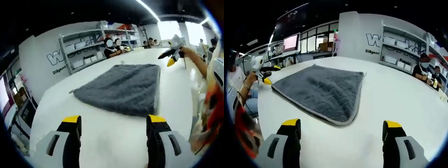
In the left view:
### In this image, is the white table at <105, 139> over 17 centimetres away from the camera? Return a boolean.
False

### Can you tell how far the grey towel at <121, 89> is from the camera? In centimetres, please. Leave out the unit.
25

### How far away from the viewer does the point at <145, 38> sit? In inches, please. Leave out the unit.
177

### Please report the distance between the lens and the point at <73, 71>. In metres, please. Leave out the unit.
2.00

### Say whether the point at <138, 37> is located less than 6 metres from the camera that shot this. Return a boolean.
True

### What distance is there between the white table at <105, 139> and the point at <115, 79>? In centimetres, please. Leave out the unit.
25

